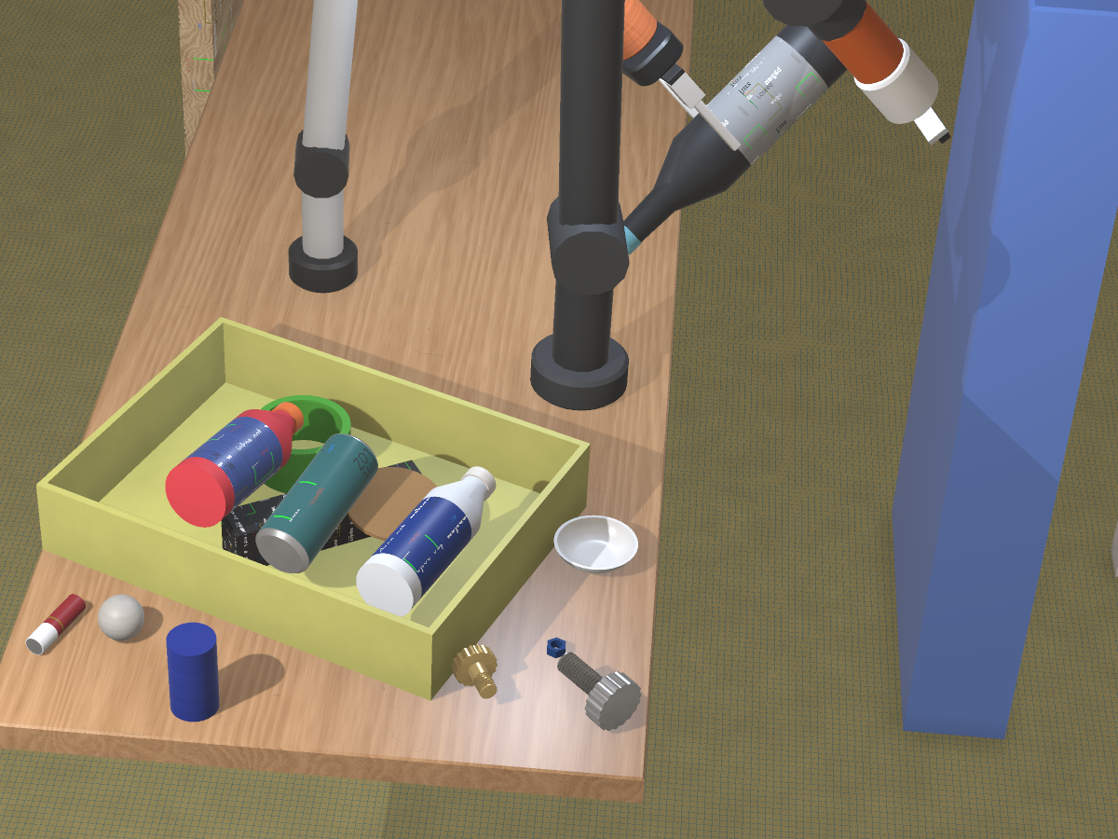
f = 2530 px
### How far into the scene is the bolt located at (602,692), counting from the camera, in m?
2.10

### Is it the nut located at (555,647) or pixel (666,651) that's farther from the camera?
pixel (666,651)

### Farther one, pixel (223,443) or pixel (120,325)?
pixel (120,325)

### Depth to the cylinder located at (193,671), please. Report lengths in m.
2.08

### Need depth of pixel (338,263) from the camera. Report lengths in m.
2.61

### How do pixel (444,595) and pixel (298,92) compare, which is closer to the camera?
pixel (444,595)

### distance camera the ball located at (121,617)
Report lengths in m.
2.16

